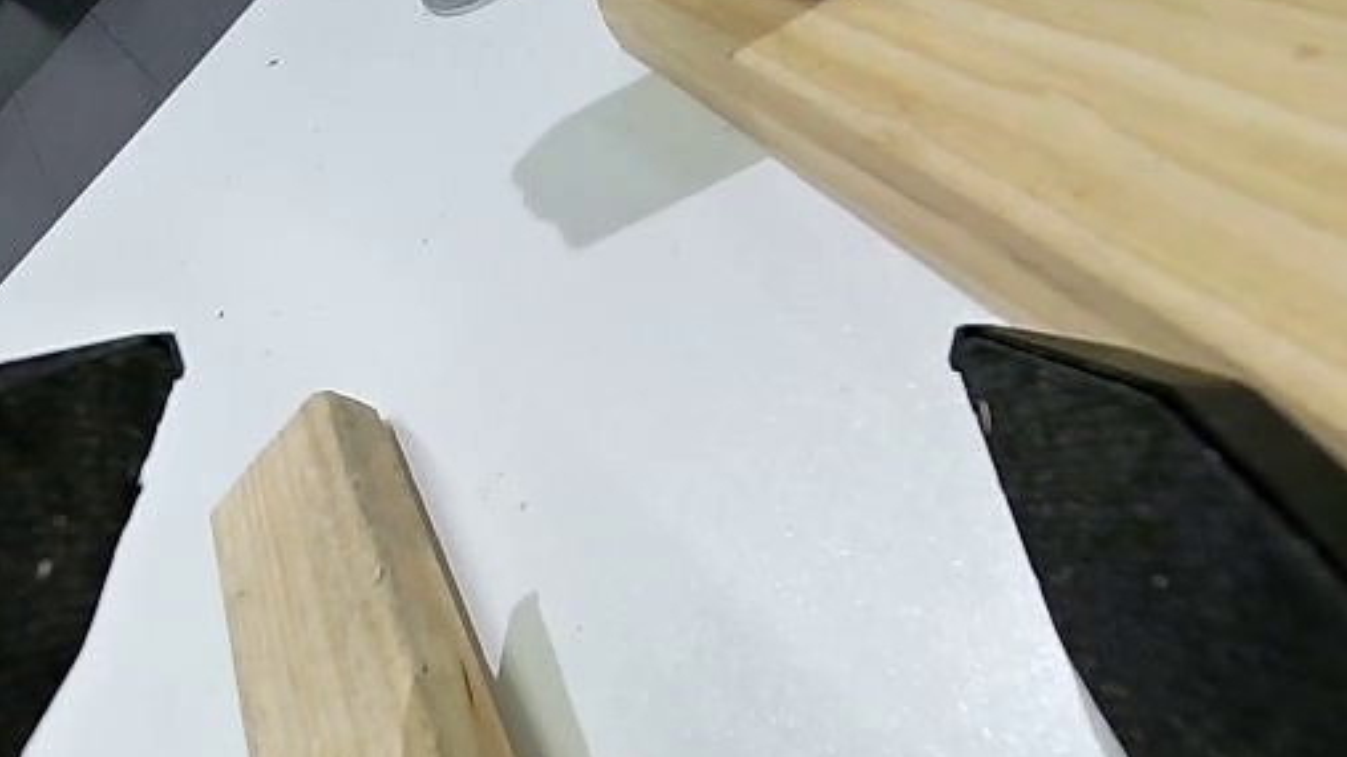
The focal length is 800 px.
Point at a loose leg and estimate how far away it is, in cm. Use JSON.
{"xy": [375, 729], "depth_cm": 12.9}
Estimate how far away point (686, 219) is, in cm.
17.8
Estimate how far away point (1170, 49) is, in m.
0.110
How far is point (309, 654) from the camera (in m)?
0.145
